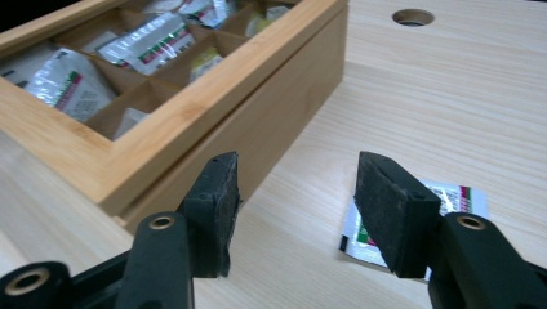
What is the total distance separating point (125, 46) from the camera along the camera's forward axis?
0.206m

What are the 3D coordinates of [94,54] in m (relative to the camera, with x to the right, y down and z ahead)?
(-0.142, -0.080, 0.222)

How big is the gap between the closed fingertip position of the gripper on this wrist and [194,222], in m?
0.052

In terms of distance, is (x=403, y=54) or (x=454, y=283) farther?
(x=403, y=54)

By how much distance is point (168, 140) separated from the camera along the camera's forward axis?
0.123 meters

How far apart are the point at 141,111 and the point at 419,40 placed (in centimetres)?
30.3

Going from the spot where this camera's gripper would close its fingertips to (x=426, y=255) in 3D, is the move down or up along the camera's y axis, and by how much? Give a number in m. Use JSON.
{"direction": "down", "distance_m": 0.020}

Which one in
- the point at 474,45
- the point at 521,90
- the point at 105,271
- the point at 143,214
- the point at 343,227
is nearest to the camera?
the point at 105,271

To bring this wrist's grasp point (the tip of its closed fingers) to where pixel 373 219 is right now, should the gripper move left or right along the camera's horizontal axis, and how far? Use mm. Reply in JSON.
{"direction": "right", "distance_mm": 22}

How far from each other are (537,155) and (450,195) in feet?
0.260

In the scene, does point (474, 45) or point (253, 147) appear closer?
point (253, 147)

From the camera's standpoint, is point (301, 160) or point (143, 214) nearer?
point (143, 214)

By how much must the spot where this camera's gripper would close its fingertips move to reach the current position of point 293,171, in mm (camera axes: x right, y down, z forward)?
(7, 7, 105)

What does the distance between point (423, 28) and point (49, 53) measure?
0.391 metres

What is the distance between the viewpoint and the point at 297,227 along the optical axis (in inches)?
7.40

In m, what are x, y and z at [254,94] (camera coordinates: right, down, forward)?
(-0.011, -0.035, 0.165)

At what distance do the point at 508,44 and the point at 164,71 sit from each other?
343 mm

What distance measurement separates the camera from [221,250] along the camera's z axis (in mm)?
73

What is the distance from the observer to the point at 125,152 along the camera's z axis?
0.120 meters

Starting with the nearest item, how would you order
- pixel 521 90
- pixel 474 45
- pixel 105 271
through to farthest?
pixel 105 271
pixel 521 90
pixel 474 45

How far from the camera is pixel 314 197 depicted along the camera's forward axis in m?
0.201

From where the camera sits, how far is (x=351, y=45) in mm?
326

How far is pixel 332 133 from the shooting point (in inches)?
9.43

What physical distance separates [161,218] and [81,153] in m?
0.081

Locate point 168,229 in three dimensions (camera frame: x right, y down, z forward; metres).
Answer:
(-0.024, 0.017, 0.063)

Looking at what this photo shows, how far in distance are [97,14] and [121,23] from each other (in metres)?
0.025

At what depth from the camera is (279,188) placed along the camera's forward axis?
0.686ft
